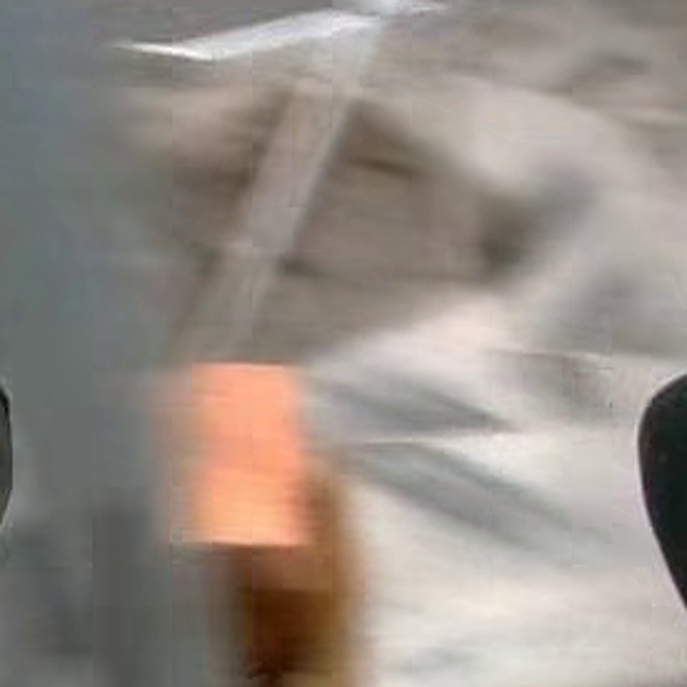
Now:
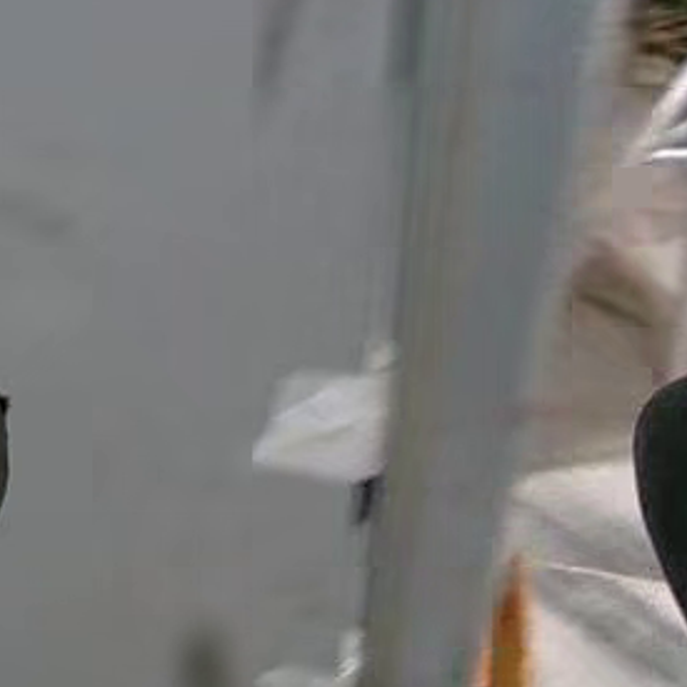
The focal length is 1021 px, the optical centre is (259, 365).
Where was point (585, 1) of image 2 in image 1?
out of view
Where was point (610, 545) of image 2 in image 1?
[420, 410]
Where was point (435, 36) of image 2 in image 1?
out of view
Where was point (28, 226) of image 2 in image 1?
out of view
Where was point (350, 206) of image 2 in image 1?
out of view
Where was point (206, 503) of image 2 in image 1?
out of view
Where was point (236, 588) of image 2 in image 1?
out of view
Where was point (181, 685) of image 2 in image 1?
out of view
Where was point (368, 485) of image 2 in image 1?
out of view
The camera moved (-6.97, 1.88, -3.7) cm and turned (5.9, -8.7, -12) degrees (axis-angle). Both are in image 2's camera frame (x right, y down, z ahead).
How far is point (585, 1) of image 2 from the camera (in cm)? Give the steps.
In image 1: out of view, so can't triangulate
Estimated depth ≈ 20.9 cm
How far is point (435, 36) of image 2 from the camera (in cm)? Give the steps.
In image 1: out of view, so can't triangulate
Estimated depth ≈ 21.5 cm
